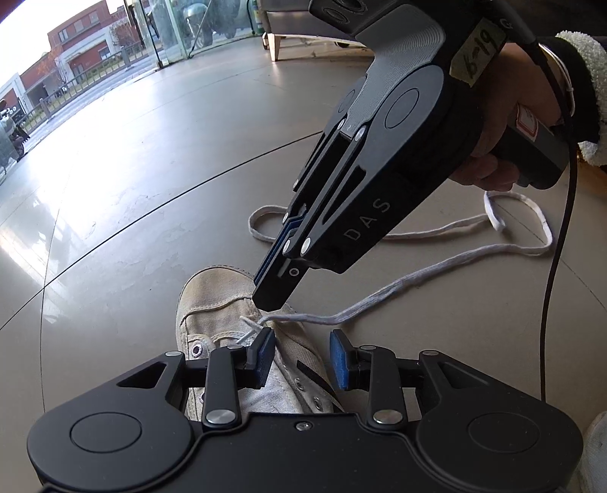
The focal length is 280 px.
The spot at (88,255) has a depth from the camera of 11.1 inches.
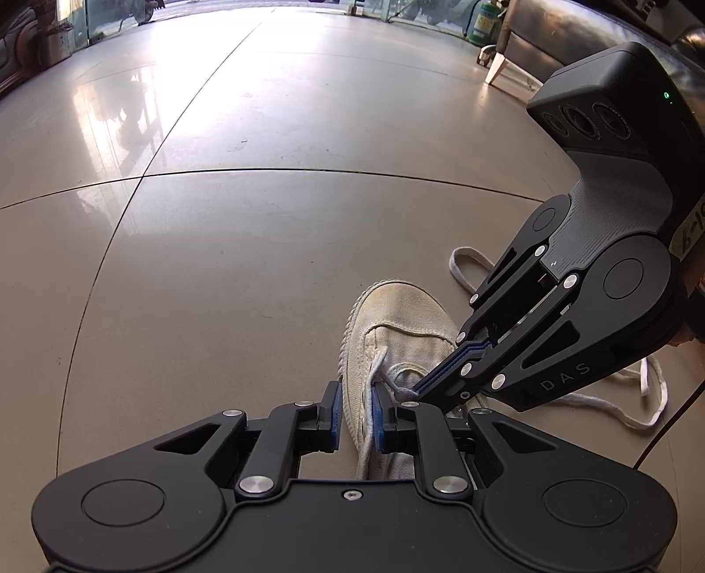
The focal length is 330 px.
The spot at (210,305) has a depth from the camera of 8.6 inches.
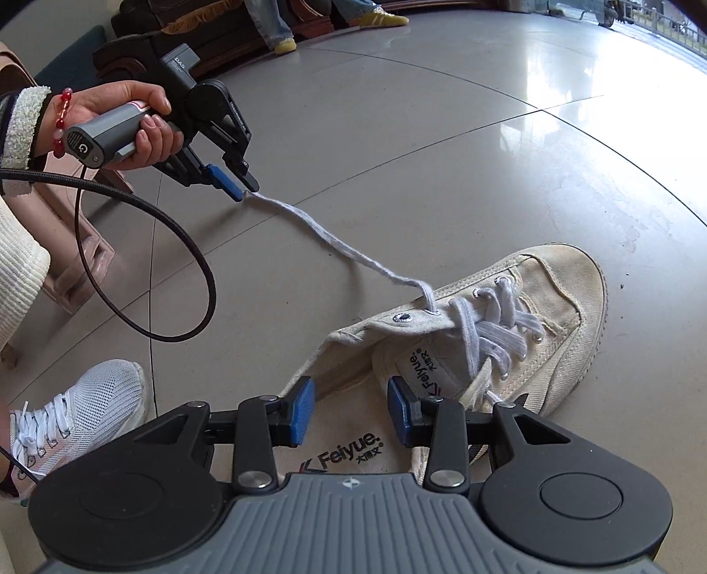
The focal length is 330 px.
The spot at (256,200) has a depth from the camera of 17.1 inches.
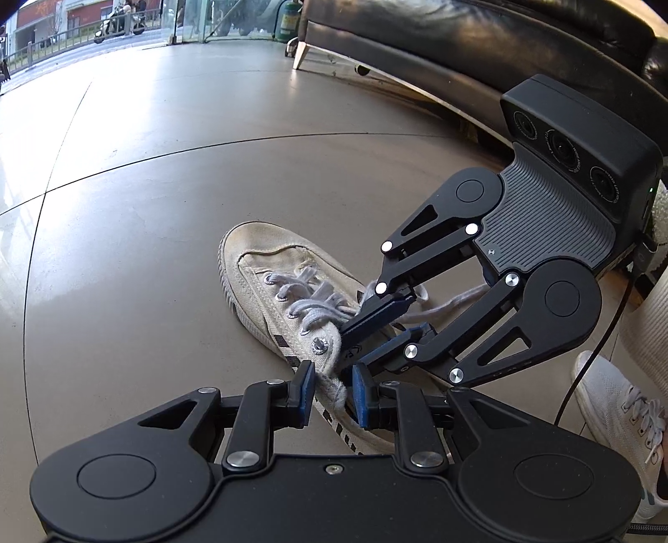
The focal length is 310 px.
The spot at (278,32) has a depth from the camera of 59.1 inches.
